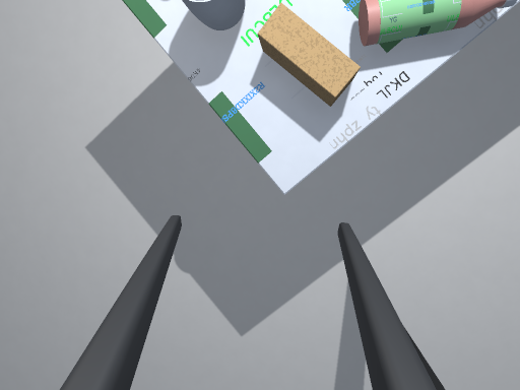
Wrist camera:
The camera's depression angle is 81°.
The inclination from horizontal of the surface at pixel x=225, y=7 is 88°.
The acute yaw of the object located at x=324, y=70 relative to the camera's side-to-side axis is 40°.
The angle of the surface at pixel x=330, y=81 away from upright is 90°.
